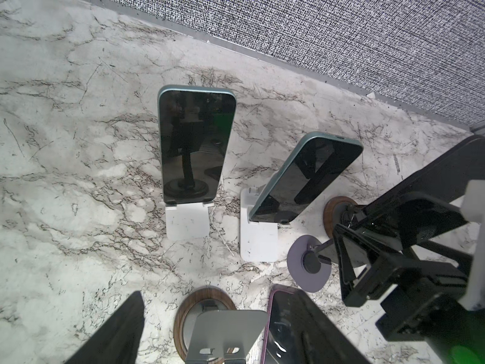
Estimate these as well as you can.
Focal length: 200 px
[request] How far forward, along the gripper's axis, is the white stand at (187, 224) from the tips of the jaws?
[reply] About 18.6 cm.
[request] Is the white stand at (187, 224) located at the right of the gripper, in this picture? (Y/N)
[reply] N.
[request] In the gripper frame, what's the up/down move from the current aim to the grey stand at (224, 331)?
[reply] 11.3 cm down.
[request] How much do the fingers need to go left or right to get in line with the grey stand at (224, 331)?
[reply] 0.9 cm right.
